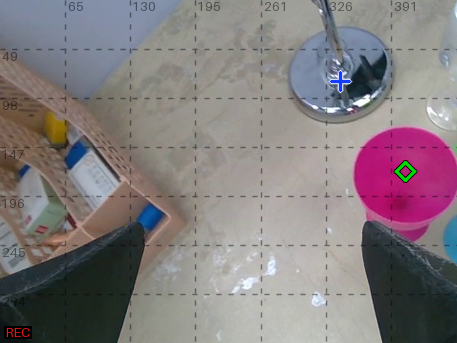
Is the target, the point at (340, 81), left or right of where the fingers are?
right
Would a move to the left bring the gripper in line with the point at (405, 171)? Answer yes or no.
no
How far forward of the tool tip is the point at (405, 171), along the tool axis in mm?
around 165 millimetres
